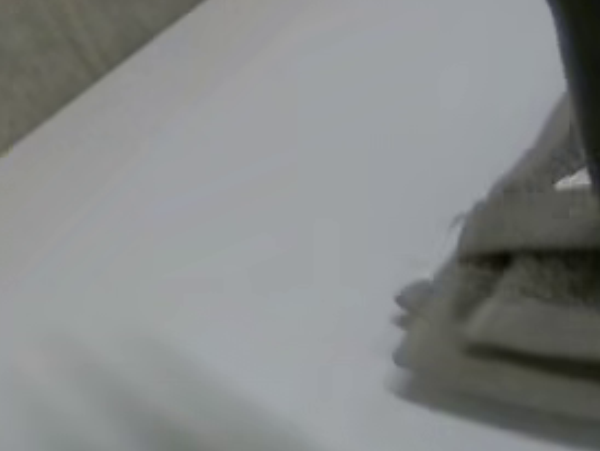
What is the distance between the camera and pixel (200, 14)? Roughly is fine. Roughly 690 millimeters
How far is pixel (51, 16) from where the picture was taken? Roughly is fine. Roughly 639 millimeters
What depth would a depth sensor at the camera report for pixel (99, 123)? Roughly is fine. Roughly 595 millimeters
